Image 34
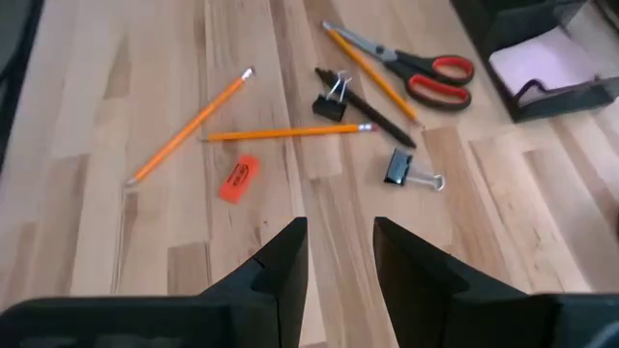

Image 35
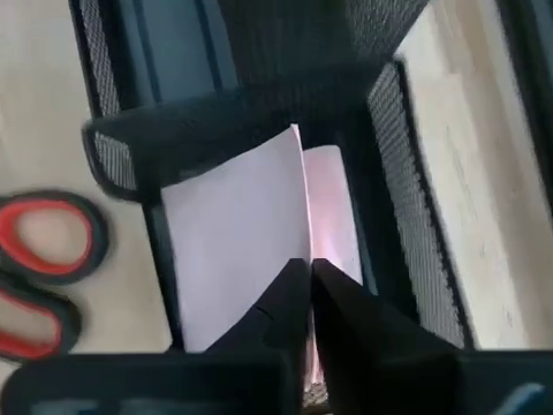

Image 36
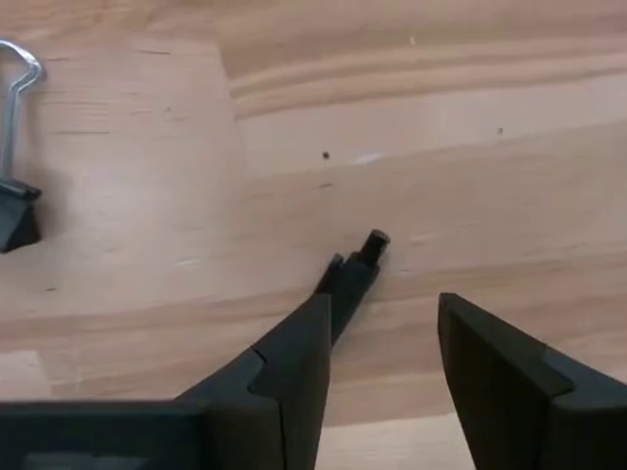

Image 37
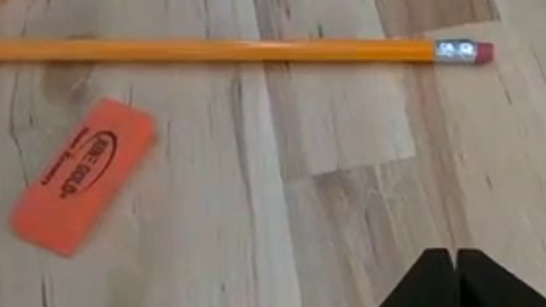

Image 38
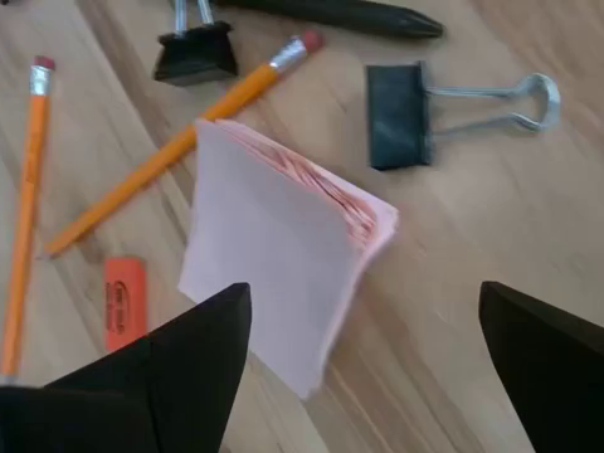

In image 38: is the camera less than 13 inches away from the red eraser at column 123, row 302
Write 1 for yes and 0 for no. 1
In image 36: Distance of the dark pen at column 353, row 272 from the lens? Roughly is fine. ~5 inches.
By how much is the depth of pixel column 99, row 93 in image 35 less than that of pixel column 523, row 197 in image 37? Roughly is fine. 1 inch.
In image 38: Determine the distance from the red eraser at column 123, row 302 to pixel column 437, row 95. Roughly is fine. ~6 inches.
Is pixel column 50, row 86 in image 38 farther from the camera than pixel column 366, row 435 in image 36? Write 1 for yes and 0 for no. 1
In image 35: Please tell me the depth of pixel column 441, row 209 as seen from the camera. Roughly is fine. ~6 inches.
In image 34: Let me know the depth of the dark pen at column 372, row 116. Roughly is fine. ~13 inches.
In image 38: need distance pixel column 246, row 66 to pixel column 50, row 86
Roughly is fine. ~5 inches.
